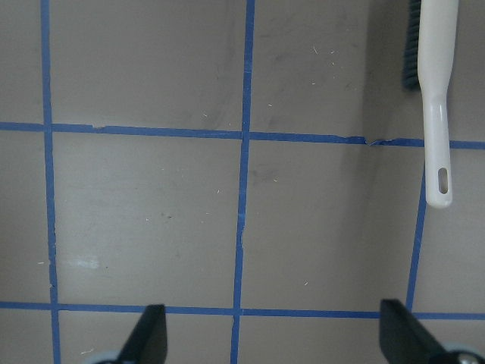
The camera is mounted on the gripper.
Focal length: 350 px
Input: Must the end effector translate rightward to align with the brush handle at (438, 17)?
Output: Yes.
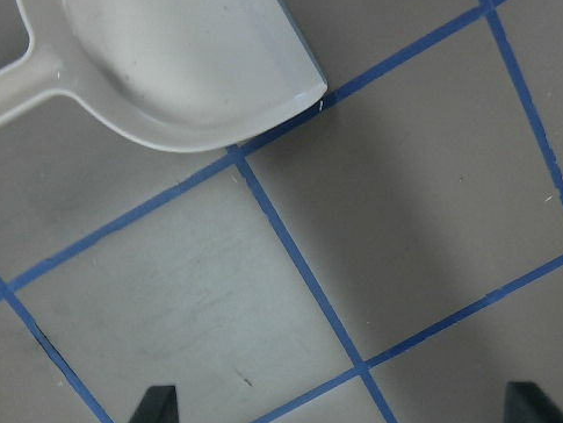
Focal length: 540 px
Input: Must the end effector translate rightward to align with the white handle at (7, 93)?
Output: No.
